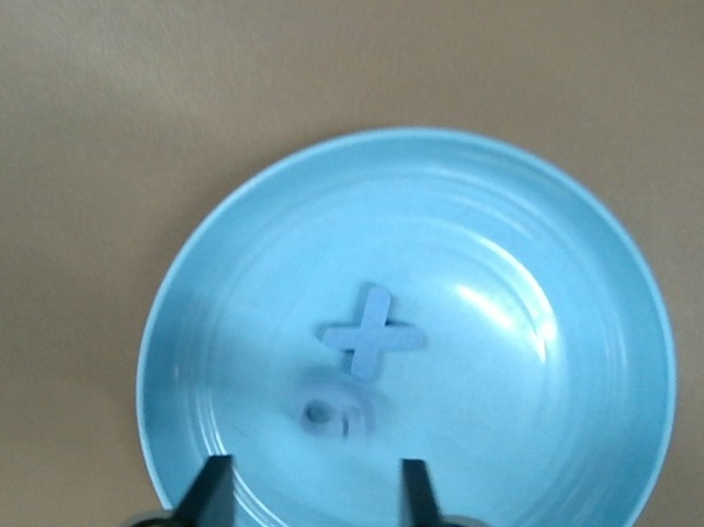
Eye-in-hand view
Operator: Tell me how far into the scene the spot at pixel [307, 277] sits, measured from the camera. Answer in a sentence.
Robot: It's about 8.3 in away.
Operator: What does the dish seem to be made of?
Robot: It seems to be made of shiny plastic.
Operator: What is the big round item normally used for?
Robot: Holding or serving food
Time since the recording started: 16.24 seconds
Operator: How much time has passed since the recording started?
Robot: 16.24 seconds
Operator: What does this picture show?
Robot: A blue plate on a brown surface holds a blue cross-shaped piece and a blurry bluish piece with a hole, with two dark gripper fingertips at the bottom edge.
